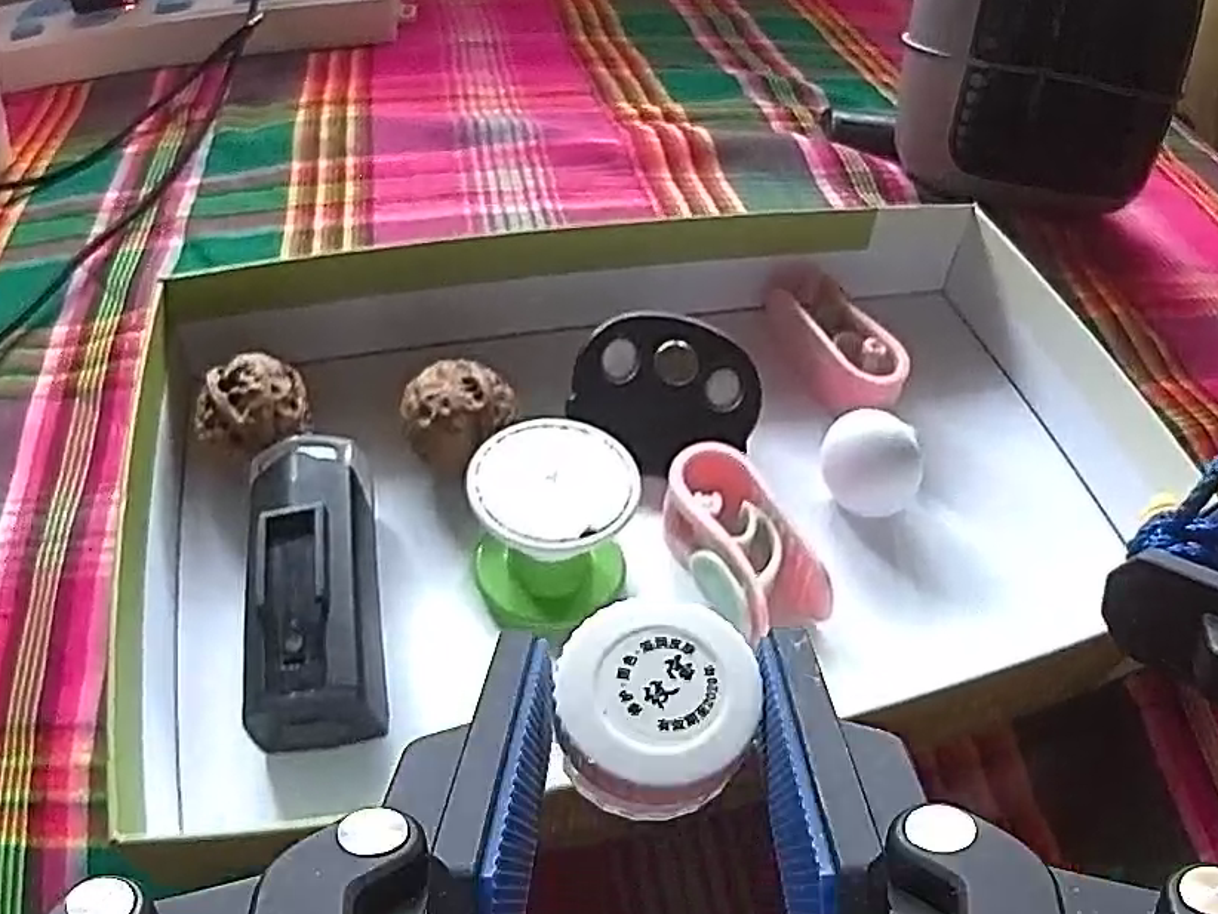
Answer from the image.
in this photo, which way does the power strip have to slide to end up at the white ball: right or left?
right

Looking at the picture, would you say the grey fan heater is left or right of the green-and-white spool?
right

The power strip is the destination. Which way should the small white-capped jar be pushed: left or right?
left

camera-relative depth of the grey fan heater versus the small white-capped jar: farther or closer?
farther

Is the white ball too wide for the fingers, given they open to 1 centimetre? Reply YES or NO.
YES

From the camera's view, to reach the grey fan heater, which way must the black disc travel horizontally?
right

